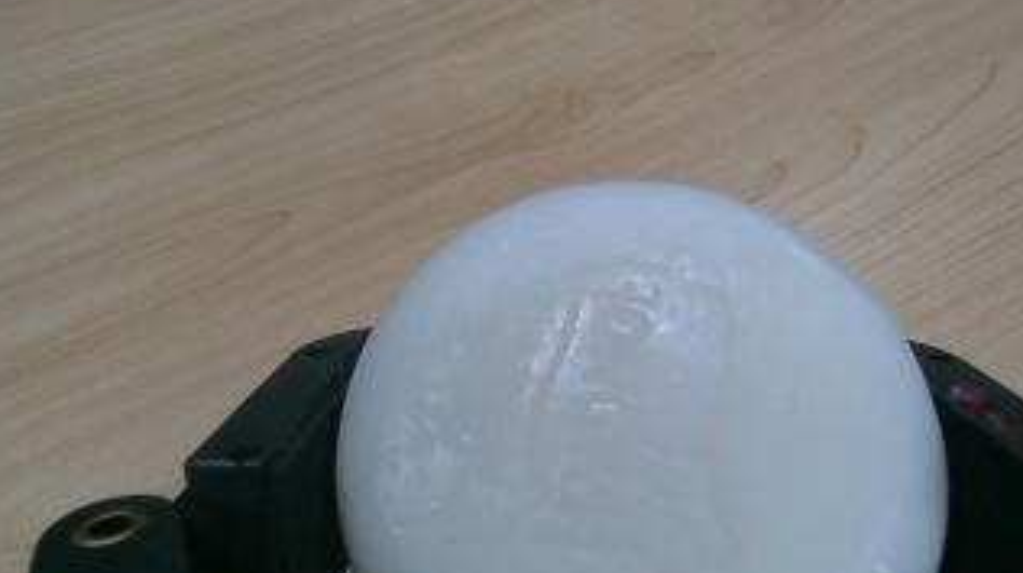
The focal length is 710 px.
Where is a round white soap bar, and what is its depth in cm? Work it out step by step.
Position in the image: (645, 480)
Edge pixels: (341, 453), (940, 453)
Size in pixels = 940 - 341 = 599 px
Actual size ~ 6.3 cm
Depth = focal length * actual size / size in pixels = 710 * 6.3 / 599 = 7.5 cm
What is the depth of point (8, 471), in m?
0.18
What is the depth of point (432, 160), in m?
0.24
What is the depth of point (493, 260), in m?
0.08
